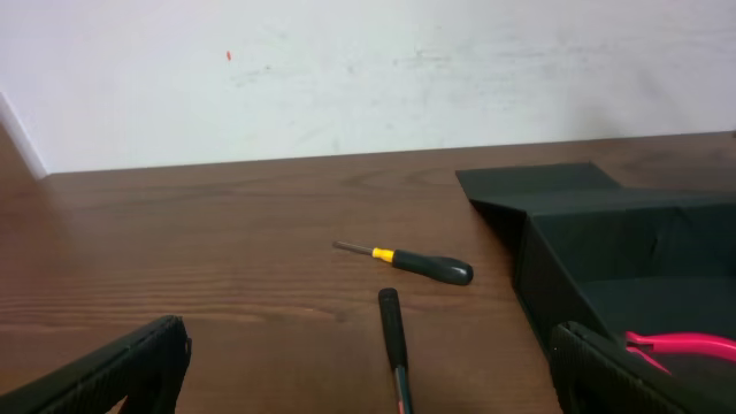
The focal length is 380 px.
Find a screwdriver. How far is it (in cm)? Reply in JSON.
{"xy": [445, 269], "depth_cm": 34.5}
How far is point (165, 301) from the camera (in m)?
0.349
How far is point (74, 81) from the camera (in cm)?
55.3
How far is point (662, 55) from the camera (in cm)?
54.7
